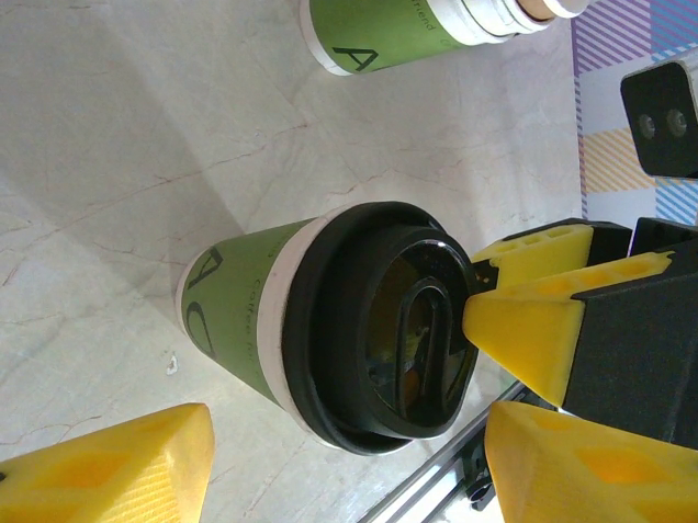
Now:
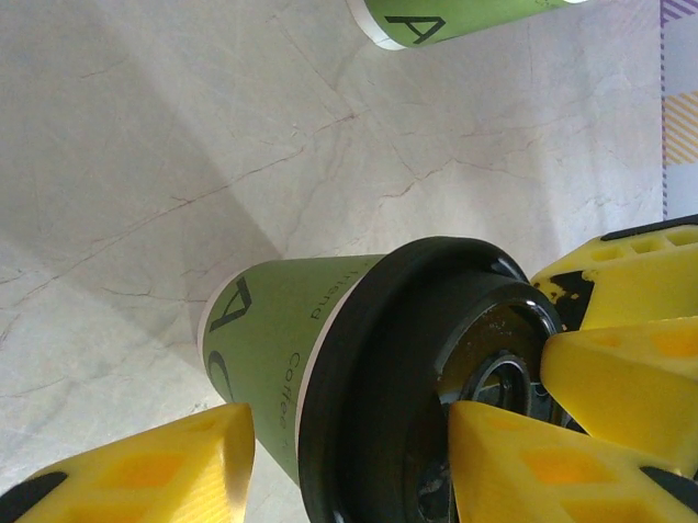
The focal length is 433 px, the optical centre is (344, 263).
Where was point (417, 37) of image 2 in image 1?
[358, 65]
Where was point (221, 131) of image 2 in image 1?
[197, 127]
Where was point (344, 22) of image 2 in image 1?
[300, 50]
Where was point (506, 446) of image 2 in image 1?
on the gripper
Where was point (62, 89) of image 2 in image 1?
[73, 83]
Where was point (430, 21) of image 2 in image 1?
[367, 53]
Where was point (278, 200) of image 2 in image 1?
[241, 187]
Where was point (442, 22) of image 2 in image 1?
[376, 54]
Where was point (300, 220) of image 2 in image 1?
[259, 206]
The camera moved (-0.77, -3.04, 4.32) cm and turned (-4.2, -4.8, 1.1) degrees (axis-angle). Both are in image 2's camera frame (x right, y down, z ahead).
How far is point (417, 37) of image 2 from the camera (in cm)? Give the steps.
Match in image 1: (358, 65)
Lens distortion: small
Without the rotation = (358, 65) rotated by (4.2, 4.8, -1.1) degrees = (391, 23)
Parallax in x = 391 - 417 = -26 px
Pixels from centre = 391 - 344 = 47 px
Depth = (focal length × move right - pixels from centre × move ahead) / parallax = (433 × (-0.77) - 47 × 4.32) / (-26) = (-333.41 - 203.04) / (-26) = -536.45 / (-26) = 20.6 cm
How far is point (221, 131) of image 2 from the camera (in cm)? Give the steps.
Match in image 1: (197, 127)
Lens distortion: small
Without the rotation = (197, 127) rotated by (4.2, 4.8, -1.1) degrees = (230, 98)
Parallax in y = 98 - 131 = -33 px
Pixels from centre = 98 - 263 = -165 px
Depth = (focal length × move down - pixels from centre × move ahead) / parallax = (433 × (-3.04) - (-165) × 4.32) / (-33) = (-1316.32 - (-712.8)) / (-33) = -603.52 / (-33) = 18.3 cm
